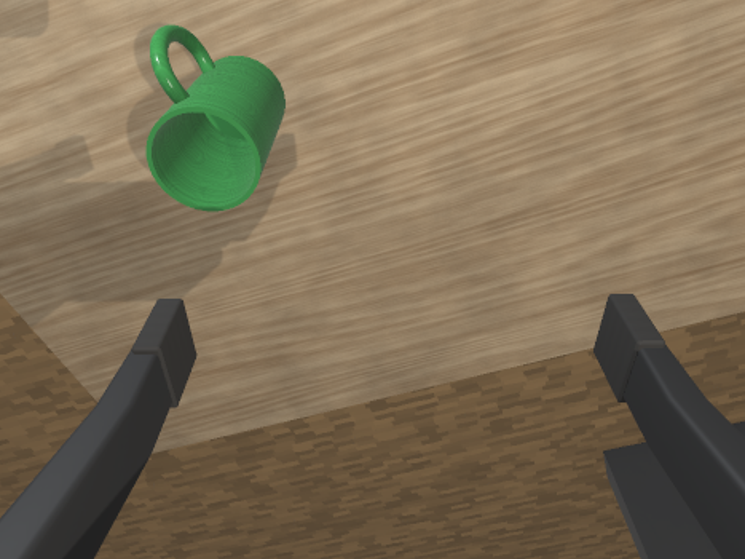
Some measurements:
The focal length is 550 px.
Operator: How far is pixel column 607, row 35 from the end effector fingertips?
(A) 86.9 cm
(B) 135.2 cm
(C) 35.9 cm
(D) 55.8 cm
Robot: C
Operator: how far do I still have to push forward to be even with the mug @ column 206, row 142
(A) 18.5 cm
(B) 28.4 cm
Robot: B
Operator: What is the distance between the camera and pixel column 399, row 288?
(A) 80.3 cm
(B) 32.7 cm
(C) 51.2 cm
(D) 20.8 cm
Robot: C
